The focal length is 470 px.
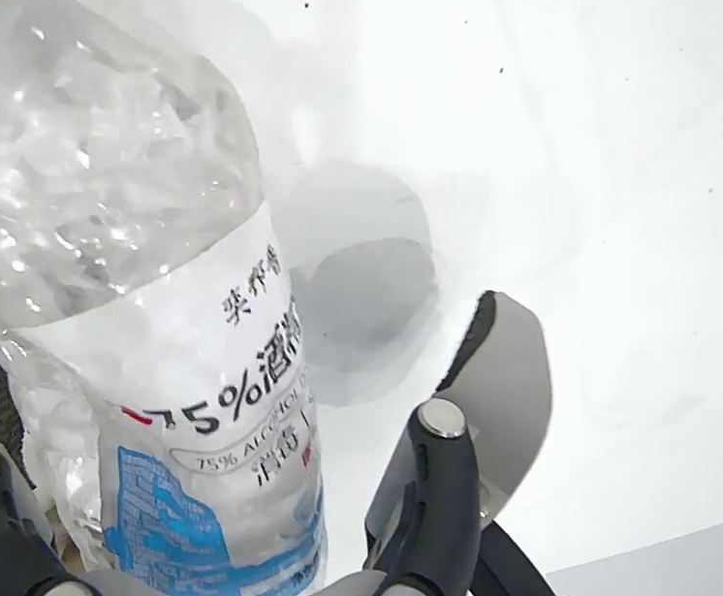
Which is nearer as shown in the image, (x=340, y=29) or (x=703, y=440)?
(x=340, y=29)

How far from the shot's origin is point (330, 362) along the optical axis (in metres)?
0.145

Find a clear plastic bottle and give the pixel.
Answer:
(56, 174)

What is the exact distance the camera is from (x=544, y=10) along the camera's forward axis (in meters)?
0.103

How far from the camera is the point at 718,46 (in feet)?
0.387

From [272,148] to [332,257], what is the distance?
0.032 m

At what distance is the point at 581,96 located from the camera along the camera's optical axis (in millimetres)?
116

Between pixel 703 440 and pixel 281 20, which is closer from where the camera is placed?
pixel 281 20

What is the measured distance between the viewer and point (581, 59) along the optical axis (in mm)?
111

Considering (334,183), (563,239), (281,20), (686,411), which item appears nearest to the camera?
(281,20)

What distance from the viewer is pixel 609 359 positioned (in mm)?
172

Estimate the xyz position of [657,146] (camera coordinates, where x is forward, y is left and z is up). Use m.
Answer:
(0.129, -0.072, 0.037)

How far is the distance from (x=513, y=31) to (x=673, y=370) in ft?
0.452

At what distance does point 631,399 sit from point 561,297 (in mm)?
66

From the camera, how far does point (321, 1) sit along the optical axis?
3.55 inches

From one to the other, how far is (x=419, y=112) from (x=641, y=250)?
0.082 meters

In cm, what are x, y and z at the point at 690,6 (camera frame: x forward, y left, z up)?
(11.1, -7.1, 6.3)

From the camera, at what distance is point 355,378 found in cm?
15.0
